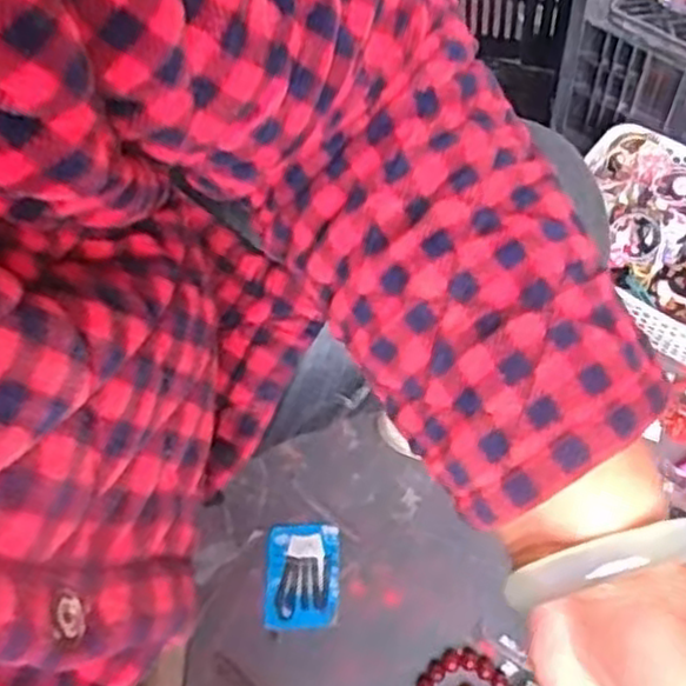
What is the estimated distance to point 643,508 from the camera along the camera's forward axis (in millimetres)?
267

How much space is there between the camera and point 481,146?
29.4 cm

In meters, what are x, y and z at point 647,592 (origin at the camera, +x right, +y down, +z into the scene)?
(0.097, 0.079, 0.256)

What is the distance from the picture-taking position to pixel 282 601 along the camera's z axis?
0.785m

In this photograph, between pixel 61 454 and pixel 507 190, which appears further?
pixel 507 190

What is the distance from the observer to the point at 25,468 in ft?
0.744

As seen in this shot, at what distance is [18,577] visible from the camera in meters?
0.232

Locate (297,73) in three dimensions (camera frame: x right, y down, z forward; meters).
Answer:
(-0.014, -0.089, 0.266)

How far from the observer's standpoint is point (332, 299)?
31.7cm

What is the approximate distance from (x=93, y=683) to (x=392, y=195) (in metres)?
0.181

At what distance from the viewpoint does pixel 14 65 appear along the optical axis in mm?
185

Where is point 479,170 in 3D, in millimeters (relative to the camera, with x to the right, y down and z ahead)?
(50, -64, 292)

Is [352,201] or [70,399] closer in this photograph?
[70,399]

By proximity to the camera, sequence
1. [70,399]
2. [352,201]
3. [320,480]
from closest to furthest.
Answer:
1. [70,399]
2. [352,201]
3. [320,480]

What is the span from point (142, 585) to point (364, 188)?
150mm

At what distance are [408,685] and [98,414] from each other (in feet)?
1.892

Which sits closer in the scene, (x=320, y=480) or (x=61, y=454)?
(x=61, y=454)

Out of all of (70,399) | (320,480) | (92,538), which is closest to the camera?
(70,399)

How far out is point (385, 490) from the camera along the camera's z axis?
2.665 ft

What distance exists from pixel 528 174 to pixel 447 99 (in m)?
0.041

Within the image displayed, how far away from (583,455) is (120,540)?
149 mm

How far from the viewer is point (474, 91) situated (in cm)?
30.3

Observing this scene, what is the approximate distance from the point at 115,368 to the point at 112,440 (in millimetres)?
22
